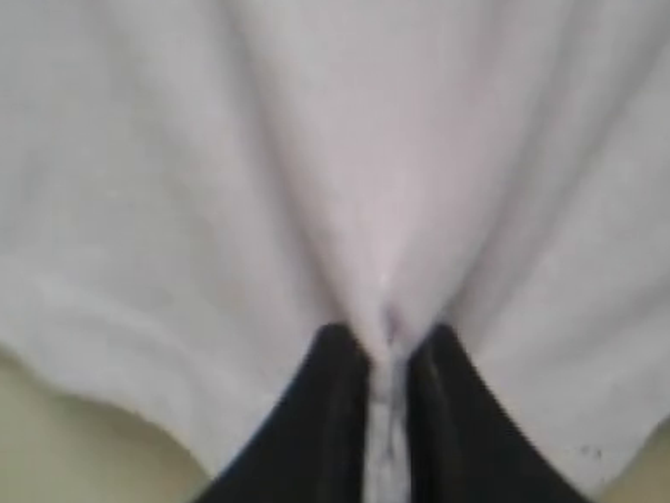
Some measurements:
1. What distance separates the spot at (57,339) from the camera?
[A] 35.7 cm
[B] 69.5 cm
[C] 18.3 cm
[C] 18.3 cm
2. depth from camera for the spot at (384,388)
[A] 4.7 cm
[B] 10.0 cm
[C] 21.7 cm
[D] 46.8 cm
[B] 10.0 cm
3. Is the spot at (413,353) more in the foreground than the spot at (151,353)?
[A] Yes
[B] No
[A] Yes
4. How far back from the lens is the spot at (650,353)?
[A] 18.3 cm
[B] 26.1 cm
[A] 18.3 cm
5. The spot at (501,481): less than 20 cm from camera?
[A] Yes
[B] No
[A] Yes
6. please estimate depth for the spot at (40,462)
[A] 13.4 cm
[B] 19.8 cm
[B] 19.8 cm
